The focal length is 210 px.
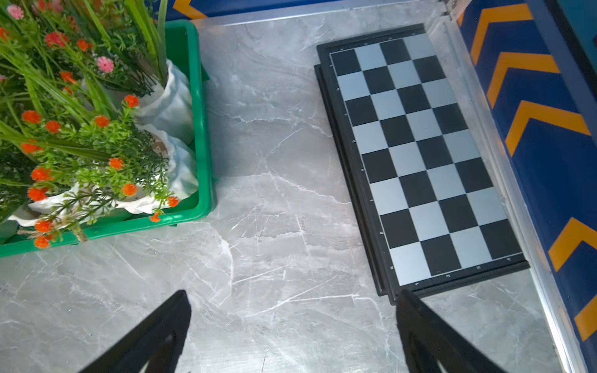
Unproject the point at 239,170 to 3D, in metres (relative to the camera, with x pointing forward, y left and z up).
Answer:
(0.294, 0.074, 0.017)

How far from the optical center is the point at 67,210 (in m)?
0.15

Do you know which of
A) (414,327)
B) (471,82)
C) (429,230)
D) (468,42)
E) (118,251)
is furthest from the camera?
(468,42)

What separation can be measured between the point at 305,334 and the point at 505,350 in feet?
0.76

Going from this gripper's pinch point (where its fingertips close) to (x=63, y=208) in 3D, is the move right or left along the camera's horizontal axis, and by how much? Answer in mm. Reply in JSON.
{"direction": "left", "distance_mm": 161}

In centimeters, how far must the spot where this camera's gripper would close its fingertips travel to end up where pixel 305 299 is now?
18.2

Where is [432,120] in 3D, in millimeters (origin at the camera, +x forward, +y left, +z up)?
(265, -178, 73)

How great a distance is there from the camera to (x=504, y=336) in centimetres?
24.6

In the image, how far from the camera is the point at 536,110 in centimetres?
30.1

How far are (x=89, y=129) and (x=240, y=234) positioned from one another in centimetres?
17.8

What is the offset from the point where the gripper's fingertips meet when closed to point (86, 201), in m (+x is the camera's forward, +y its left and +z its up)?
(0.066, 0.159, 0.037)

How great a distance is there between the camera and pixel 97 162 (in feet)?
0.51

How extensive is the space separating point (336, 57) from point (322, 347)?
0.34 metres

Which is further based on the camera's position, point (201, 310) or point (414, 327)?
point (201, 310)

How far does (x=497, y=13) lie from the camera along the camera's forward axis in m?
0.33

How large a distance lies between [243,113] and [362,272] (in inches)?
10.35

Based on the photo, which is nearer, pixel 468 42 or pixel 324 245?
pixel 324 245

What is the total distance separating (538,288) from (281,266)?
0.32m

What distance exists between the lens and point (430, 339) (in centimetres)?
7.3

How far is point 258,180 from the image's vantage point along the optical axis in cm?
29.0

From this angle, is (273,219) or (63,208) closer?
(63,208)

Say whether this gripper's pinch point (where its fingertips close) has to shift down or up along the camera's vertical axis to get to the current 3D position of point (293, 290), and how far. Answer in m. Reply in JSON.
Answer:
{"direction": "down", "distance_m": 0.073}

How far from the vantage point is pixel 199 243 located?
0.896 ft

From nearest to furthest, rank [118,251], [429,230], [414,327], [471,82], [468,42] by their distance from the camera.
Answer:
[414,327] < [429,230] < [118,251] < [471,82] < [468,42]

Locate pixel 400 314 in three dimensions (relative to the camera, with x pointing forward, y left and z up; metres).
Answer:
(0.092, -0.048, -0.054)

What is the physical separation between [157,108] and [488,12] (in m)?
0.52

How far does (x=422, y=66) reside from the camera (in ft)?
0.93
